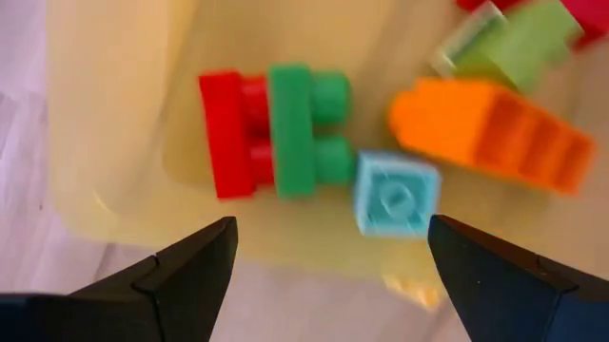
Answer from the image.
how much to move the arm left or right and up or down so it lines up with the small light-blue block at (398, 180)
right 31 mm and up 4 mm

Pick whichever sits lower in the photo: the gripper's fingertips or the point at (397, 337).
the point at (397, 337)

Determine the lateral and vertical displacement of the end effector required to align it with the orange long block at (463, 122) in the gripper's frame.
right 52 mm and up 33 mm

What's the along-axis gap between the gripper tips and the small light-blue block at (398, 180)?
35 mm

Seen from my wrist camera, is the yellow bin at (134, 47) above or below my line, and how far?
up 64 mm

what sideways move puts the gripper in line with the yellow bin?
left 113 mm

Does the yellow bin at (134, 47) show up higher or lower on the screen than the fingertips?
higher

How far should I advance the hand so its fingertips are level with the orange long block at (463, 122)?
24 mm

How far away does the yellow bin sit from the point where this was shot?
181 mm

